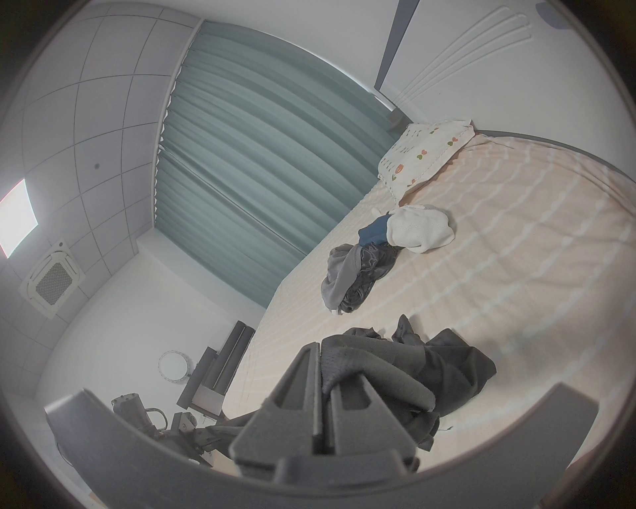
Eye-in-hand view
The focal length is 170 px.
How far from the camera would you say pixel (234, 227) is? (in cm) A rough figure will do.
about 213 centimetres

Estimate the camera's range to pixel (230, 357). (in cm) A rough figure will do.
about 228 centimetres

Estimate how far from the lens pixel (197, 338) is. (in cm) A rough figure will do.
about 237 centimetres

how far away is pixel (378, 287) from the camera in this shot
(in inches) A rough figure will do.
about 19 inches

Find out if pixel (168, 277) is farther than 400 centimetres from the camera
nope

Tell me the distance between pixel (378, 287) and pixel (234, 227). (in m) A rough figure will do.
about 2.13 metres

